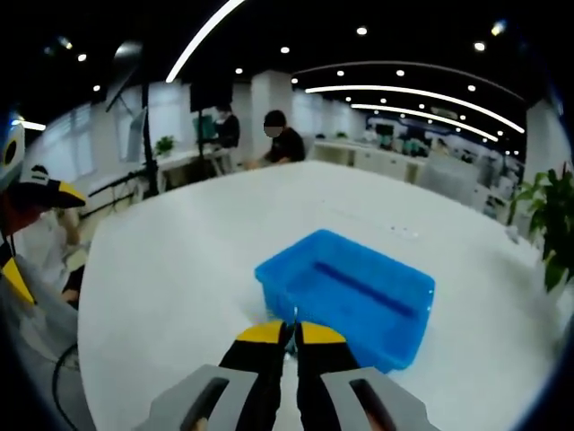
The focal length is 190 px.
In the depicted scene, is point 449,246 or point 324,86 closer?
point 449,246

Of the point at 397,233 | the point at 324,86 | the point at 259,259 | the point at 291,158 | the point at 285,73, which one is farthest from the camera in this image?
the point at 324,86

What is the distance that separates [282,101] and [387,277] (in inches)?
154.54

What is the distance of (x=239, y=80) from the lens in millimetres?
3295

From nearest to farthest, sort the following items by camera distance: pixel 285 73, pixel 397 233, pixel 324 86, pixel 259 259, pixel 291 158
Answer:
pixel 259 259
pixel 397 233
pixel 291 158
pixel 285 73
pixel 324 86

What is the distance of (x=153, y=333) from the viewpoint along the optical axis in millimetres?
151

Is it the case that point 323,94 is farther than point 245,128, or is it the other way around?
point 323,94

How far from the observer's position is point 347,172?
33.65 inches

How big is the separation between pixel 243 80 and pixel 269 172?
165.62 inches

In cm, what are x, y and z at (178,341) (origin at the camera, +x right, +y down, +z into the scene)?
(-12.0, 12.1, 15.1)

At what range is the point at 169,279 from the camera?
0.231 metres

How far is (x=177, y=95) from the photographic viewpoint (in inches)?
105.63

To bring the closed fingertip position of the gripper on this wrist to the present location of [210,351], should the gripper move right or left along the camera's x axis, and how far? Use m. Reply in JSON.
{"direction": "left", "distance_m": 0.083}

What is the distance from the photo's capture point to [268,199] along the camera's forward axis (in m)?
0.506

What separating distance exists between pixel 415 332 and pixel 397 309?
7.9 centimetres

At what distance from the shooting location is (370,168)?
229.5 cm

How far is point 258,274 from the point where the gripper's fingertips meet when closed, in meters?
0.067

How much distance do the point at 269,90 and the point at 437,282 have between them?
150.30 inches

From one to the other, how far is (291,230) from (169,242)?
0.242 meters

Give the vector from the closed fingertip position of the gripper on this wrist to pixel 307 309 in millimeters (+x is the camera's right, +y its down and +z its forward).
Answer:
(10, 5, 21)

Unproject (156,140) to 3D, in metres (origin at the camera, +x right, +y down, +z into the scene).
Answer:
(-2.675, -1.761, 2.814)

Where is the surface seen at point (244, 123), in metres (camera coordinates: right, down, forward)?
(-1.058, -2.438, 3.850)

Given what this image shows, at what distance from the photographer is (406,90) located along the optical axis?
271.8cm

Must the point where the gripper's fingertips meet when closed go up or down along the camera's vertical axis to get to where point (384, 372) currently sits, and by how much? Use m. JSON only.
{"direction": "down", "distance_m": 0.060}

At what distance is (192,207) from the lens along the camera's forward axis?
46.5 centimetres

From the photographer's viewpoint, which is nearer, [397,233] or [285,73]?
[397,233]

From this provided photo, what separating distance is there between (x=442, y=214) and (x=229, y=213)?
638 mm
